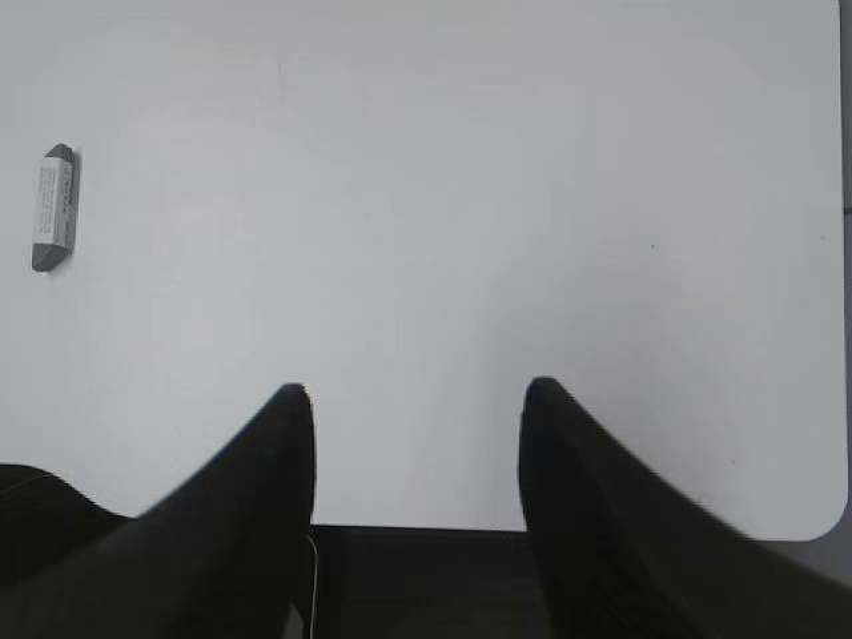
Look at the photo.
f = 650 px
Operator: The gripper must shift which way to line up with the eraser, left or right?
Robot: Left.
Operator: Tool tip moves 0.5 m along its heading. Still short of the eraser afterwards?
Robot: No.
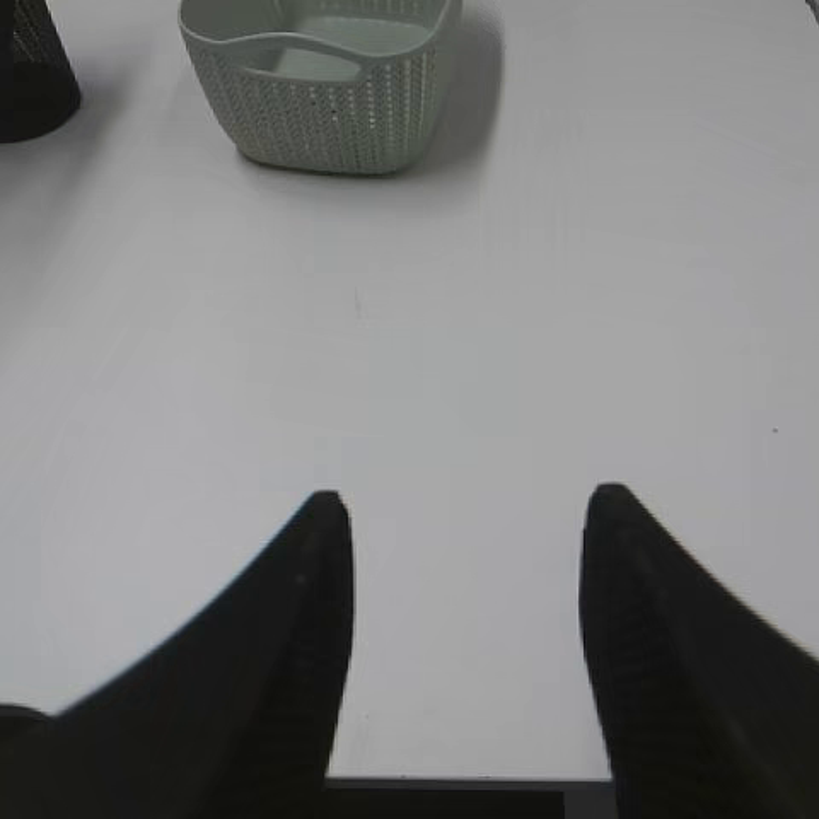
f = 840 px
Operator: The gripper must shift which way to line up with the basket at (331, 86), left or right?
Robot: Left.
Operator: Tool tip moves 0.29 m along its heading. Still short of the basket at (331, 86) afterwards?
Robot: Yes.
